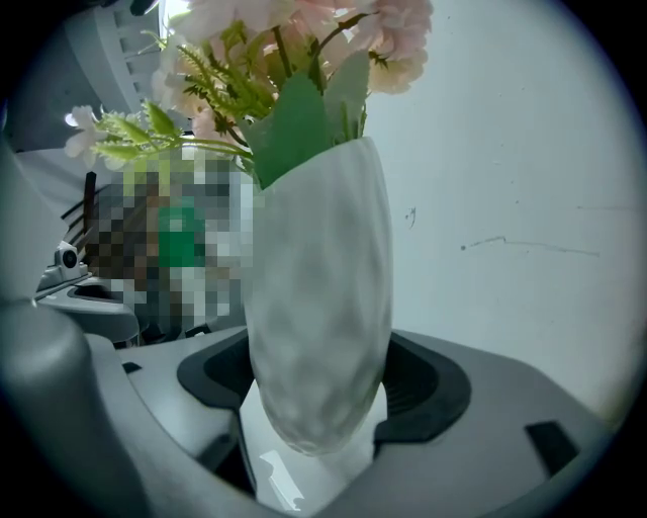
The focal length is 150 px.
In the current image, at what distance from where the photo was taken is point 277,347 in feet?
0.182

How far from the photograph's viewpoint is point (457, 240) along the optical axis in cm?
12.4

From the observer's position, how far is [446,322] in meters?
0.141

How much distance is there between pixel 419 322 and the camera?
17.2 centimetres

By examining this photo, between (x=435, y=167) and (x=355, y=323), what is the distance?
0.570 feet

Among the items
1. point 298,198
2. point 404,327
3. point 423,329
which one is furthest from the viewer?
point 404,327

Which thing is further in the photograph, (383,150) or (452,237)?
(383,150)

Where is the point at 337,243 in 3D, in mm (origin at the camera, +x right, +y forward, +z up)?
(5, 55, 5)

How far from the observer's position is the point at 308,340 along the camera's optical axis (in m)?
0.054

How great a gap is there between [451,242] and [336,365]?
16.0 cm

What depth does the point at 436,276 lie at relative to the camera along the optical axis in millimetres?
149

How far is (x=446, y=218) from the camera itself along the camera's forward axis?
0.129 meters

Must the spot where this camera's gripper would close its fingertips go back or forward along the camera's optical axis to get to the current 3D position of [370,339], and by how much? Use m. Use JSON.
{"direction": "back", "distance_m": 0.049}

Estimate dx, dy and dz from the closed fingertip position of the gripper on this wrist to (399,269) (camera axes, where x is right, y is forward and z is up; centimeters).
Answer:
(10.9, 8.1, 3.6)

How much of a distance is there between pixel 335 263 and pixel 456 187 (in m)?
0.156

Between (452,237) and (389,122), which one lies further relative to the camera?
(389,122)

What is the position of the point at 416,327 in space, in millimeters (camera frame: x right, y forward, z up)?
(126, 176, -95)

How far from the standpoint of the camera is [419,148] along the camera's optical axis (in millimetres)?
132

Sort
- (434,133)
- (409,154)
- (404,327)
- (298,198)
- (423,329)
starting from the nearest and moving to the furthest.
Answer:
(298,198)
(434,133)
(409,154)
(423,329)
(404,327)

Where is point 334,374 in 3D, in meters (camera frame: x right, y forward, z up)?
(0.005, 0.054, -0.049)

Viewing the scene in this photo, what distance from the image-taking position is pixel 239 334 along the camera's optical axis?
0.214 ft

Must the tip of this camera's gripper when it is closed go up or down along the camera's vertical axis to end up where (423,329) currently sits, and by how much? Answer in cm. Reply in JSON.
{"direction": "down", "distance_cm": 4.2}

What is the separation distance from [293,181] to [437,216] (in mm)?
157

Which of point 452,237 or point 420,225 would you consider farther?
point 420,225

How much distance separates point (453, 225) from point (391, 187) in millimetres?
87

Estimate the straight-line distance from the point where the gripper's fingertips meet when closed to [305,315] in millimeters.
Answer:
60

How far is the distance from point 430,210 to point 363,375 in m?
0.167
